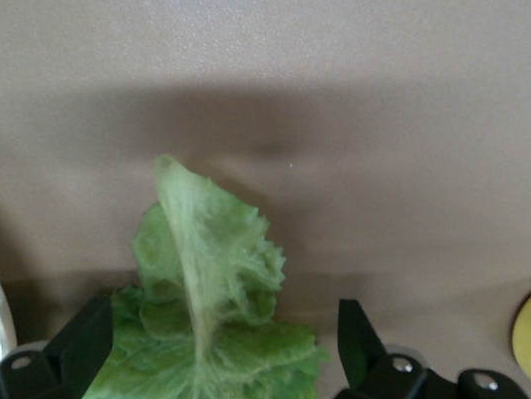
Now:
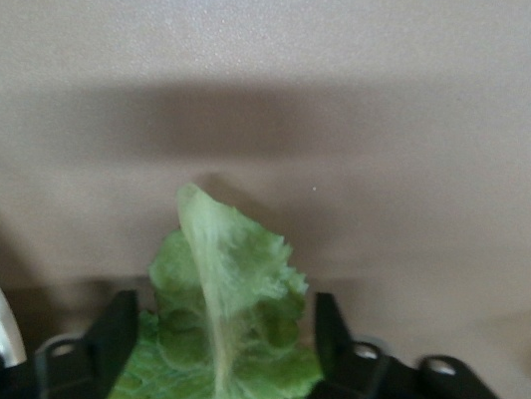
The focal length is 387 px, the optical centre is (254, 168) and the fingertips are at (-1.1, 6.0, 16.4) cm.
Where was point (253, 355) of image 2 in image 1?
[232, 326]
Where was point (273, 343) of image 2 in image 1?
[251, 314]
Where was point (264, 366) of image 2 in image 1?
[243, 336]
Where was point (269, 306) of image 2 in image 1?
[247, 278]
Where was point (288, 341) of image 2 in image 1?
[266, 313]
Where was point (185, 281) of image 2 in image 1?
[166, 254]
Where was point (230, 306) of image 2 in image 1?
[207, 275]
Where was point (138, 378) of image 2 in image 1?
[123, 350]
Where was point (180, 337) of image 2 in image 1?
[163, 309]
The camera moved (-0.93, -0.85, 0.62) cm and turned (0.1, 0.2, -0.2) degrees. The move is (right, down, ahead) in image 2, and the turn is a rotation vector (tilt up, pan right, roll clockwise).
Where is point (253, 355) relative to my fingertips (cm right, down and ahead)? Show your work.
Same point in image 1: (232, 326)
Lens distortion: small
With the camera's turn undone = (232, 326) rotated by (-0.1, -0.2, 0.2) degrees = (230, 327)
Disparity in y = 327 - 355 = -28 px
Pixels from centre = 327 - 168 = 159 px
Depth = (focal length · move down - pixels from centre · move ahead) / disparity = (387 · (-0.85) - 159 · 0.62) / (-28) = (-328.95 - 98.58) / (-28) = -427.53 / (-28) = 15.3 cm
Right of the camera = (x - centre x) · depth / focal length = (253 - 254) · 15.3 / 387 = 0.0 cm
Down from the camera = (y - centre y) · depth / focal length = (355 - 168) · 15.3 / 387 = 7.4 cm
From the fingertips = (right, down, depth) - fingertips = (0.0, 7.4, 15.3) - (-1.1, 6.0, 16.4) = (1.1, 1.4, -1.1) cm
Between the fingers? maybe
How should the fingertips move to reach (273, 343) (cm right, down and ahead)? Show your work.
Same point in image 1: (251, 314)
Lens distortion: small
With the camera's turn undone = (251, 314) rotated by (-0.1, -0.2, 0.2) degrees = (249, 315)
Disparity in y = 315 - 343 = -28 px
Pixels from centre = 315 - 168 = 147 px
Depth = (focal length · move down - pixels from centre · move ahead) / disparity = (387 · (-0.85) - 147 · 0.62) / (-28) = (-328.95 - 91.14) / (-28) = -420.09 / (-28) = 15.0 cm
Right of the camera = (x - centre x) · depth / focal length = (273 - 254) · 15.0 / 387 = 0.7 cm
Down from the camera = (y - centre y) · depth / focal length = (343 - 168) · 15.0 / 387 = 6.8 cm
From the fingertips = (right, down, depth) - fingertips = (0.7, 6.8, 15.0) - (-1.1, 6.0, 16.4) = (1.8, 0.8, -1.4) cm
Between the fingers? yes
